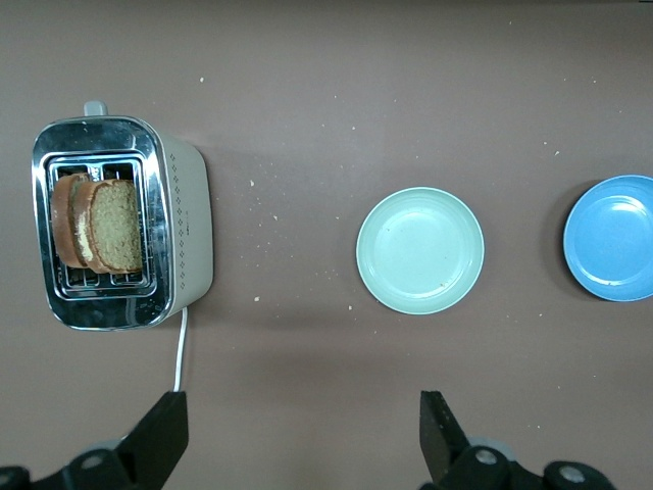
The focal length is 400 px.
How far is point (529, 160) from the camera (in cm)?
62.2
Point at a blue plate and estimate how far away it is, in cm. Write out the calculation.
Pixel: (608, 230)
Endpoints: (608, 179), (608, 299)
Apparent span = 299 - 179 = 120 px
Real span ~ 19.0 cm
Distance = focal length * real span / apparent span = 400 * 19.0 / 120 = 63.3 cm
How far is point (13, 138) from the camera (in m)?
0.617
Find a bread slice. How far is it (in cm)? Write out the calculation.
Pixel: (105, 203)
Endpoints: (102, 181), (112, 272)
Apparent span = sqrt((112 - 102)**2 + (272 - 181)**2) = 92 px
Real span ~ 10.0 cm
Distance = focal length * real span / apparent span = 400 * 10.0 / 92 = 43.5 cm
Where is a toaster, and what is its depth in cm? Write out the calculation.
Pixel: (103, 145)
Endpoints: (114, 116), (132, 328)
Apparent span = sqrt((132 - 114)**2 + (328 - 116)**2) = 213 px
Real span ~ 24.5 cm
Distance = focal length * real span / apparent span = 400 * 24.5 / 213 = 46.0 cm
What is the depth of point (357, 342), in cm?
64.7
